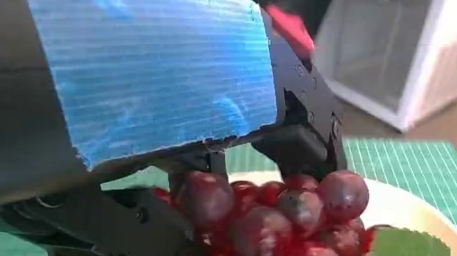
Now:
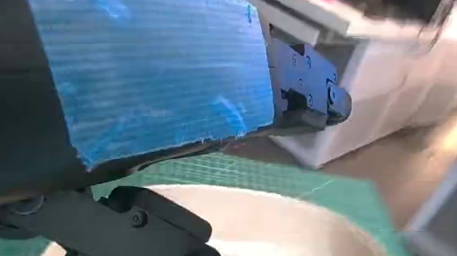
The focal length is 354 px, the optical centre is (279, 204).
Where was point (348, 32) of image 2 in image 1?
out of view
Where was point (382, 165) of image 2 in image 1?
out of view
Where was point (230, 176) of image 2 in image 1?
hidden
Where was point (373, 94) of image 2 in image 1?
out of view
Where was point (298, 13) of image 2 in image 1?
out of view
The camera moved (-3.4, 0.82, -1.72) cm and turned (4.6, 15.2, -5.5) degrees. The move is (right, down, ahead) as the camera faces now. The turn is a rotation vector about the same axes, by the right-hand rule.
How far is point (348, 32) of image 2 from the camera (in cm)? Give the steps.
In image 1: out of view, so can't triangulate
Estimated depth: about 128.8 cm
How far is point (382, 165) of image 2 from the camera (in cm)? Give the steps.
In image 1: out of view, so can't triangulate
Estimated depth: about 212.6 cm
